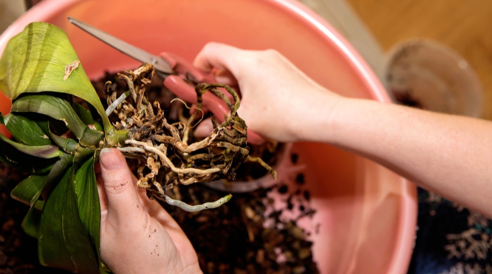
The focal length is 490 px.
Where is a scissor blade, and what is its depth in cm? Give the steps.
Pixel: (124, 47)
Edges: (68, 18), (172, 71)
Span in pixels = √((172 − 68)² + (71 − 18)²) = 117 px
Actual span ≈ 9.8 cm
Depth = focal length × actual span / span in pixels = 490 × 9.8 / 117 = 41.0 cm
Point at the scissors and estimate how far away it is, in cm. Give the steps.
Pixel: (171, 73)
Edges: (68, 17), (265, 140)
Span in pixels = √((265 − 68)² + (140 − 17)²) = 232 px
Actual span ≈ 19.7 cm
Depth = focal length × actual span / span in pixels = 490 × 19.7 / 232 = 41.6 cm
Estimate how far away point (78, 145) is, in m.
0.332
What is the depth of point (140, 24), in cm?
50.9
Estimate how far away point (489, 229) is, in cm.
56.1
